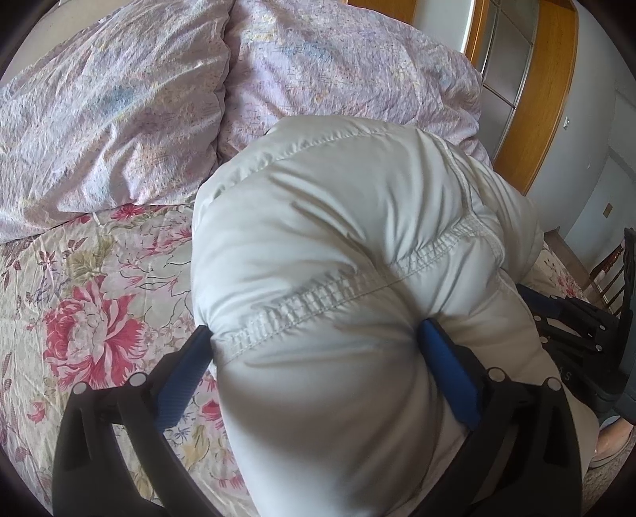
Q: does the puffy jacket at 338,254 sit closer to the lens than pixel 252,115 does
Answer in JSON.
A: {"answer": true}
Q: Which has the lower depth value, pixel 274,436 or pixel 267,274? Answer in JSON.
A: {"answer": "pixel 274,436"}
Q: Estimate depth: pixel 413,376. I need it in mm. Answer in JSON.
A: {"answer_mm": 89}
